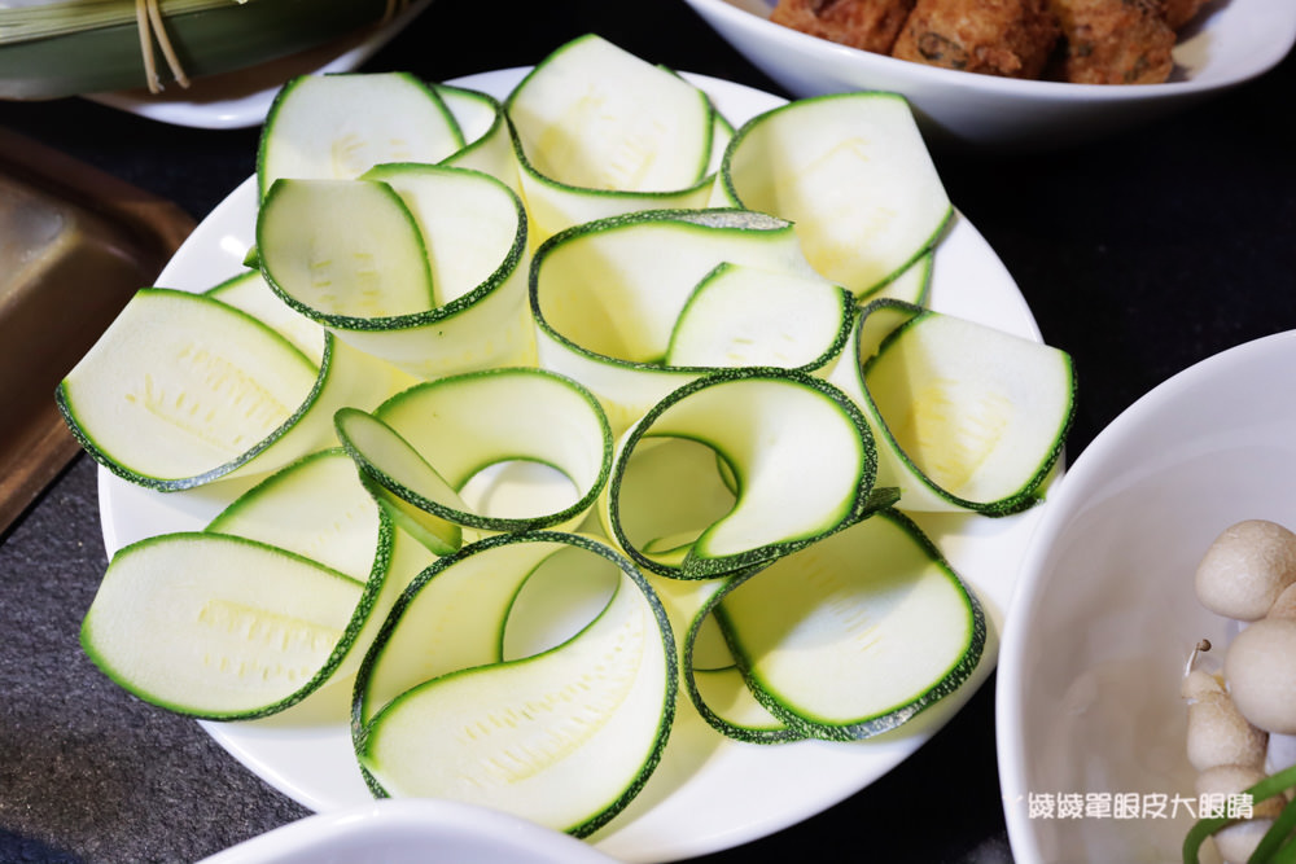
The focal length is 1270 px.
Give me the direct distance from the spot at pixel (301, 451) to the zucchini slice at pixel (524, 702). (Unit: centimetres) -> Around 8.2 cm.
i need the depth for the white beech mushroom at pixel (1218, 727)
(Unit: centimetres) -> Roughly 23.6 cm from the viewpoint.
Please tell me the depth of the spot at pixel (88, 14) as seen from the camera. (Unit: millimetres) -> Approximately 354 mm.
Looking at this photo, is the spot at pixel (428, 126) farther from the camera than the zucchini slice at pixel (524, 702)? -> yes
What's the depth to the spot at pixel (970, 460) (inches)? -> Looks like 11.2 in.
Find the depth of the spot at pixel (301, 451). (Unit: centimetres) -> It's about 29.7 cm away.
